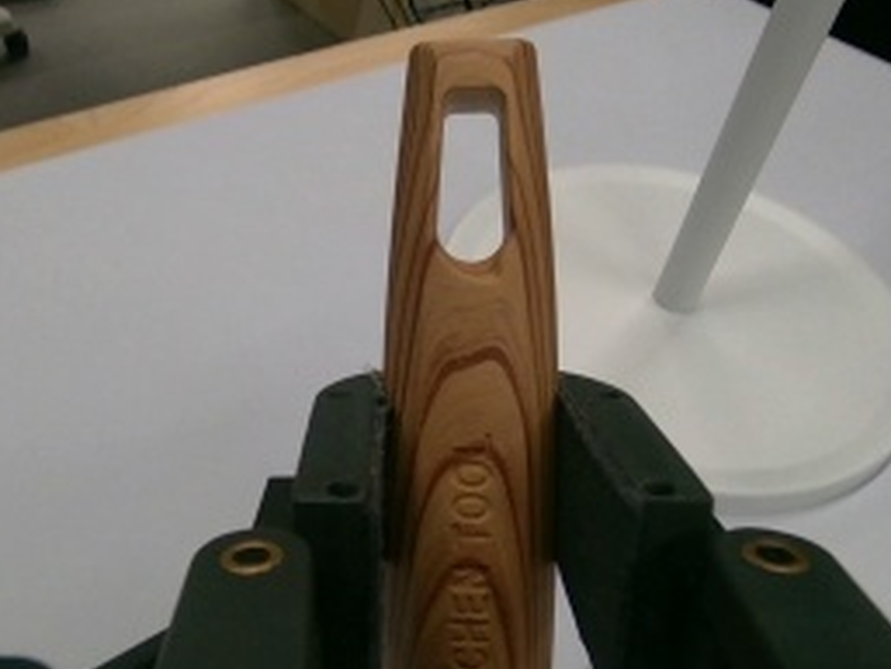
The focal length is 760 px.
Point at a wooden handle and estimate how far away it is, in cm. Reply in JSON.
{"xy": [469, 410], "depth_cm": 9.5}
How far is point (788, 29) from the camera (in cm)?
24.4
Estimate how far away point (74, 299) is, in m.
0.326
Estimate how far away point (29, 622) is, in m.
0.229
